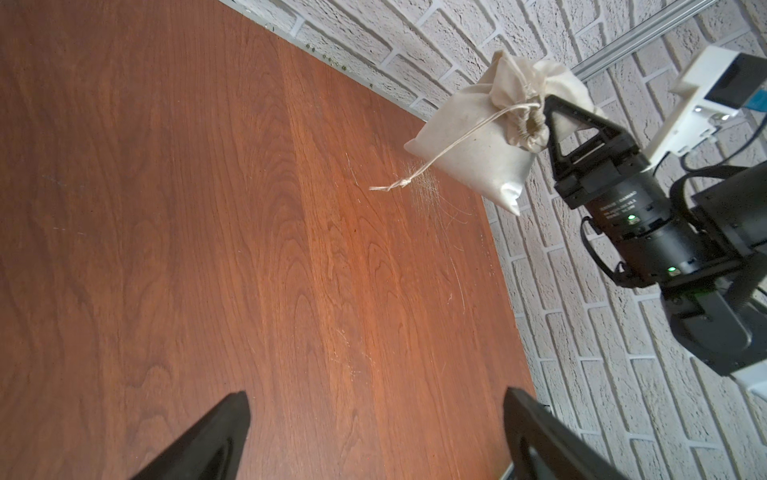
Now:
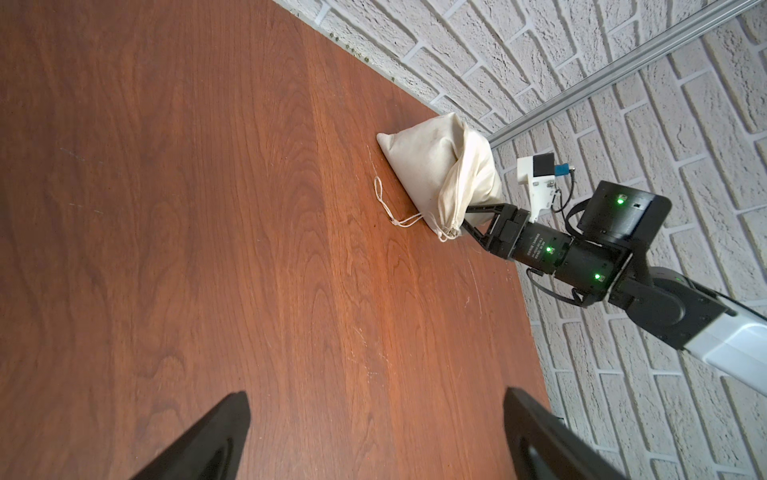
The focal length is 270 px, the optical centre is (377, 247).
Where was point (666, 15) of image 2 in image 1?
[628, 16]
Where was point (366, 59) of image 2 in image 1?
[343, 67]
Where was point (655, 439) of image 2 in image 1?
[634, 419]
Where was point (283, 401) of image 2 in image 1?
[268, 402]
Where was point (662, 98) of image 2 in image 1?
[628, 95]
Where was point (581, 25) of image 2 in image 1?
[549, 28]
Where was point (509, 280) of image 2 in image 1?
[493, 275]
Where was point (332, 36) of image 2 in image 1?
[308, 47]
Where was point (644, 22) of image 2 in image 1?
[609, 23]
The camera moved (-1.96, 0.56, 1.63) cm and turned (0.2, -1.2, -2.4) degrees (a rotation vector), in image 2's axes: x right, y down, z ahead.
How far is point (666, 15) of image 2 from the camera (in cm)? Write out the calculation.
Match in image 1: (628, 16)
Lens distortion: small, but non-square pixels can throw off triangulation
Depth ≈ 52.8 cm
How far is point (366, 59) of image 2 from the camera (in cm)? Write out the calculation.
Match in image 1: (343, 67)
Lens distortion: small, but non-square pixels can throw off triangulation
Depth ≈ 50.0 cm
